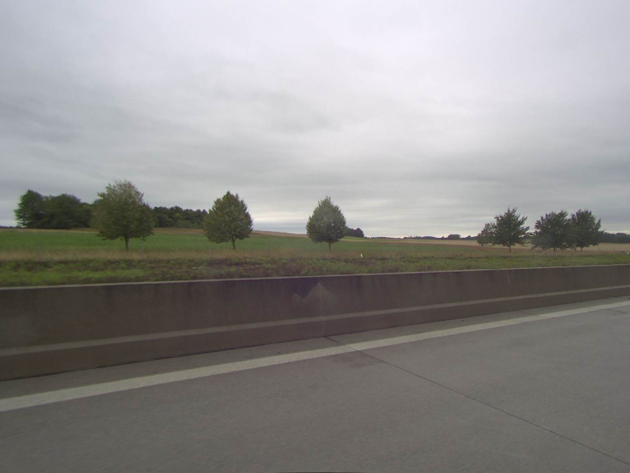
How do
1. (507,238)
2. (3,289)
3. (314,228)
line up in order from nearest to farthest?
(3,289)
(314,228)
(507,238)

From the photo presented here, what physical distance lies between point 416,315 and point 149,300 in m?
4.54

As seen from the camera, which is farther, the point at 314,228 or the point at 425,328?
the point at 314,228

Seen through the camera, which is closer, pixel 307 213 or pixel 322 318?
pixel 322 318

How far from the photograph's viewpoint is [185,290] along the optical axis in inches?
201

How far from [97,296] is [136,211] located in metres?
32.5

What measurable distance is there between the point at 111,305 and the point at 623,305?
1063cm

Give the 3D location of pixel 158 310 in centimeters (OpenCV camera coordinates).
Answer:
(-195, 89, 488)

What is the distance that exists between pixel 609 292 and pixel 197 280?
11.8 metres

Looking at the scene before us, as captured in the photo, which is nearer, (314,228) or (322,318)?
(322,318)

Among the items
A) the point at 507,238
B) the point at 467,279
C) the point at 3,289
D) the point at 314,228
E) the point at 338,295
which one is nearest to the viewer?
the point at 3,289

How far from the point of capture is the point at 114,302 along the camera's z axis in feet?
15.2

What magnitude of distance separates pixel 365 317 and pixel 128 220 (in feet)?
102

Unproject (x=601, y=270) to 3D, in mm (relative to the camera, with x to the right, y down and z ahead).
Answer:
(8233, 952, 10947)

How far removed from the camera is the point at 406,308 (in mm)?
6982

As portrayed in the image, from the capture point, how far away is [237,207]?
3834cm

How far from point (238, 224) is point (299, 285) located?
32917 mm

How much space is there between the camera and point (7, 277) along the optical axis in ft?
15.6

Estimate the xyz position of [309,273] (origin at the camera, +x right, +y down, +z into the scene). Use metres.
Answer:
(-0.09, 0.56, 6.20)

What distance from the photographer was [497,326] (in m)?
6.74

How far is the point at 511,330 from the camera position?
6.48 meters

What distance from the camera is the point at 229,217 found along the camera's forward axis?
3816cm

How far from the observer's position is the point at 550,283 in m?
9.61
